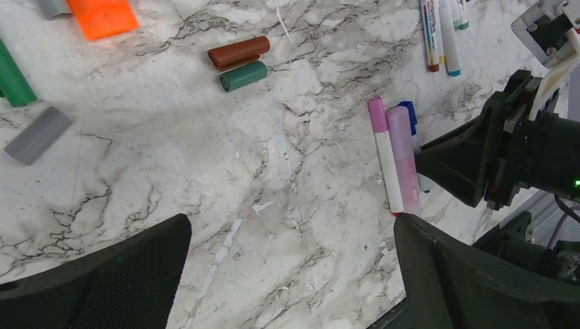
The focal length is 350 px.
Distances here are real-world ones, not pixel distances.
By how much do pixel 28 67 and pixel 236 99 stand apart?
11.1 centimetres

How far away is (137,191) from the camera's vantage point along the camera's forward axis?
21.6 centimetres

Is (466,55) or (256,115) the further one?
(466,55)

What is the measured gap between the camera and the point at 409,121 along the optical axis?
32.4 cm

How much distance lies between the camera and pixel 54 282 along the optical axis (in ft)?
0.257

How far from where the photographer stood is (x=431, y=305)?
0.344ft

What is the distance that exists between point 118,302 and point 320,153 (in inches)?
8.47

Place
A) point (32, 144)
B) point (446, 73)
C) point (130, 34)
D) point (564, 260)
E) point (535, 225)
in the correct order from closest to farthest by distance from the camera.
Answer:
point (32, 144) → point (130, 34) → point (446, 73) → point (564, 260) → point (535, 225)

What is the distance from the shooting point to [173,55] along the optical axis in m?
0.217

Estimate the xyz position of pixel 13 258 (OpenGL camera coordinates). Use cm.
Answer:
(-14.2, -4.8, -18.7)

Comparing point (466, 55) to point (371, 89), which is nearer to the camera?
point (371, 89)

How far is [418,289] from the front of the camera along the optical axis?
0.117 m

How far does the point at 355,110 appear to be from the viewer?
0.307 meters

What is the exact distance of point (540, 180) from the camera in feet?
0.830

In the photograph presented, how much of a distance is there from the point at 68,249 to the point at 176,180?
69 mm

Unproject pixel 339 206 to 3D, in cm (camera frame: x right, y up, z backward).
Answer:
(4.5, -3.7, -31.3)

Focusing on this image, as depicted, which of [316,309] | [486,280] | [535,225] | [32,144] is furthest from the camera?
[535,225]

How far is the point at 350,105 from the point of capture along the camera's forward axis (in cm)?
30.3

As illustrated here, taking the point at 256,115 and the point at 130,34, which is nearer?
the point at 130,34

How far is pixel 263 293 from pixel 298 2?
0.732ft

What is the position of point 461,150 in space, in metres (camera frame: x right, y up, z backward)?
(0.147, 0.012, -0.295)
